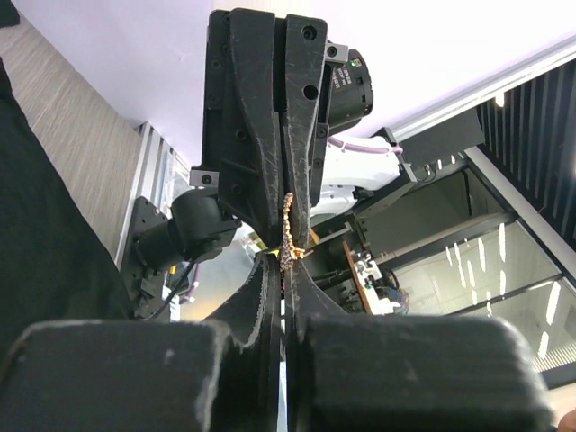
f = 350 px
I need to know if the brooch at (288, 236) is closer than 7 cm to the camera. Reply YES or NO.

NO

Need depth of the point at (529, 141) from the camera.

The point at (529, 141) sits about 346.6 cm away.

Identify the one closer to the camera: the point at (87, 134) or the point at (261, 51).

It looks like the point at (261, 51) is nearer.

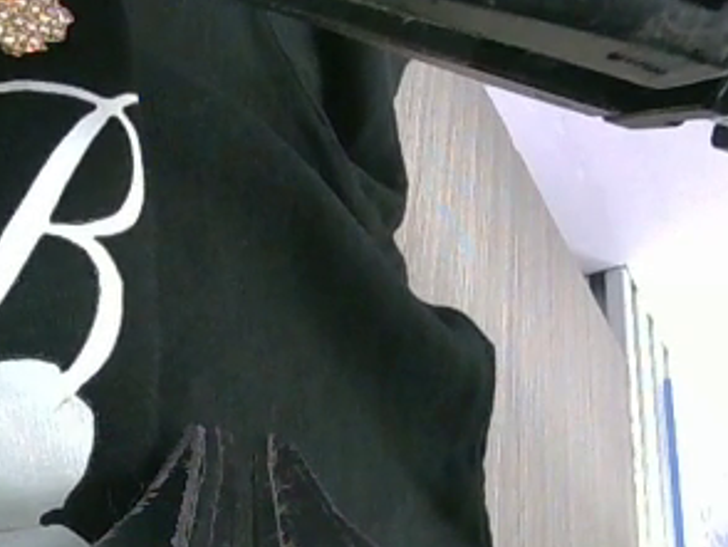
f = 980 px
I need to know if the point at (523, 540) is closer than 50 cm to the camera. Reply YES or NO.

YES

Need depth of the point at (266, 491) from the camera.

The point at (266, 491) sits about 11.3 cm away.

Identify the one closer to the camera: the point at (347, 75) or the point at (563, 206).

It looks like the point at (347, 75) is nearer.

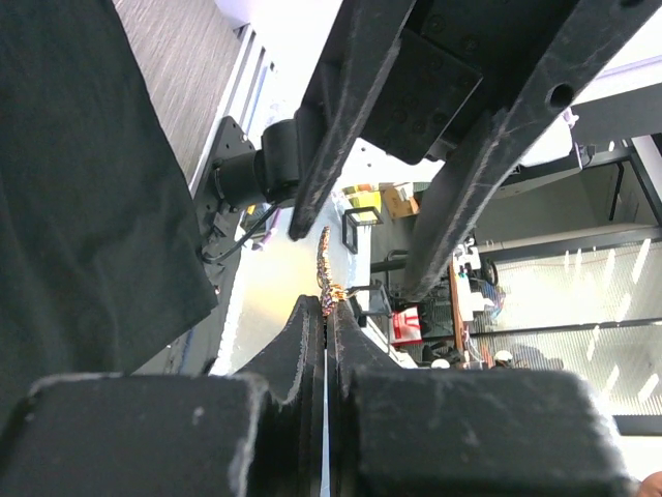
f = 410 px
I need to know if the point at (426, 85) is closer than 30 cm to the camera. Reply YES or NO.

YES

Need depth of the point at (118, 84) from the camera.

The point at (118, 84) sits about 37.5 cm away.

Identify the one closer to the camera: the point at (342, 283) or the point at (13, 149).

It looks like the point at (13, 149) is nearer.

